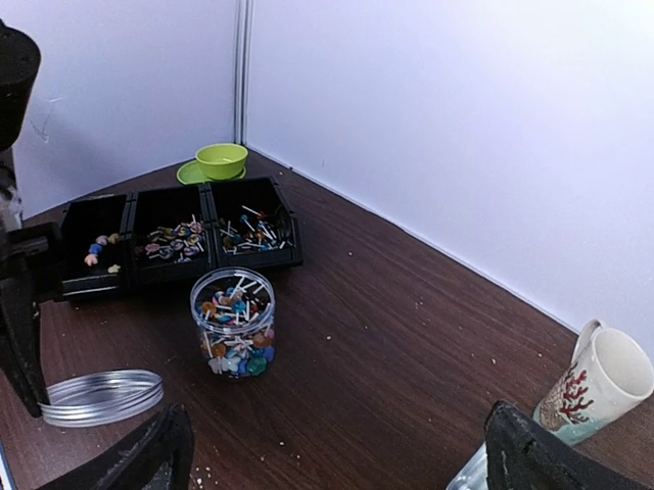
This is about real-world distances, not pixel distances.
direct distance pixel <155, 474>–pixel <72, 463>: 0.309 m
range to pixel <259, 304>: 0.358 m
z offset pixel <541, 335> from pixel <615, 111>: 0.117 m
